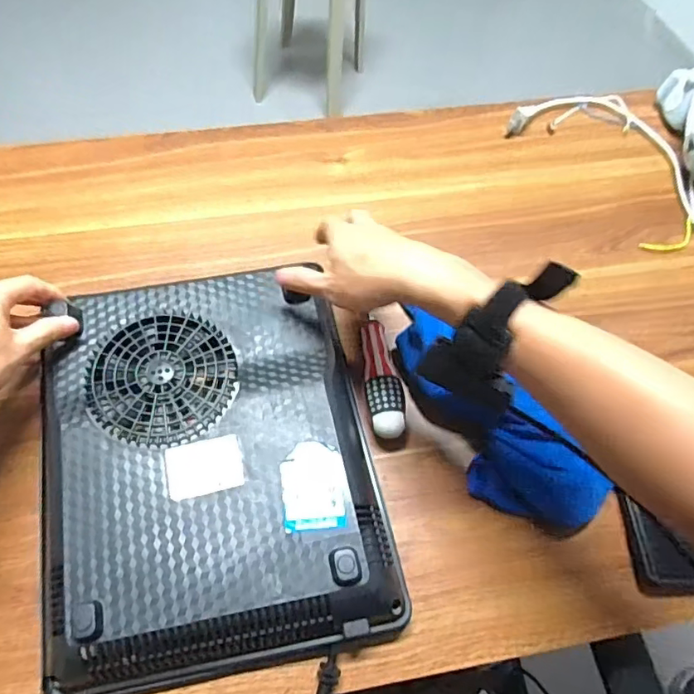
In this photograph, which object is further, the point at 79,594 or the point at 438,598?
the point at 438,598

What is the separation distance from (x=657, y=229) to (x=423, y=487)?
42.0cm

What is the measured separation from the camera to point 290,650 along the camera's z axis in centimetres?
36.7

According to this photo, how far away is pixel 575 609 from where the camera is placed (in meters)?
0.43

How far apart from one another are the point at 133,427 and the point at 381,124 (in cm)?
47.0

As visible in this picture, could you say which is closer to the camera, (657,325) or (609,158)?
(657,325)

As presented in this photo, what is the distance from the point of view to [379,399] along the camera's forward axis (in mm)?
458

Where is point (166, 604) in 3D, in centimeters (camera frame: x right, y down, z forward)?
(-12.5, 17.7, 34.2)

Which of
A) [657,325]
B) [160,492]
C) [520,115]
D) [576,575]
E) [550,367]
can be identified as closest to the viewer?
[550,367]

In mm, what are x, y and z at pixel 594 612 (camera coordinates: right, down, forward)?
(199, 216, 430)

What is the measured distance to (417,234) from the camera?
61.0cm

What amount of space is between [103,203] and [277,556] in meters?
0.42

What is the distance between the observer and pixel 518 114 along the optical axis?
678 millimetres

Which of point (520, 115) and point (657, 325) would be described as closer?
point (657, 325)

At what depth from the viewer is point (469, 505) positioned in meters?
0.46

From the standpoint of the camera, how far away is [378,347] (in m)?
0.49

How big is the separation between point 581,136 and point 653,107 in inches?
4.54

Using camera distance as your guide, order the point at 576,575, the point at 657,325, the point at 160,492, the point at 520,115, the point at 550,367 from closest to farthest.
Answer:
the point at 550,367, the point at 160,492, the point at 576,575, the point at 657,325, the point at 520,115

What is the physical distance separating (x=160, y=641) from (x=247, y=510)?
10.6 centimetres

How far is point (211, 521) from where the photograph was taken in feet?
1.22

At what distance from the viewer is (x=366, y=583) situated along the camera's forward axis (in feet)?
1.17

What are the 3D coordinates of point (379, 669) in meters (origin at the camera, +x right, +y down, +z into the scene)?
(0.025, 0.248, 0.391)

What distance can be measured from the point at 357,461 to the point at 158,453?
158mm
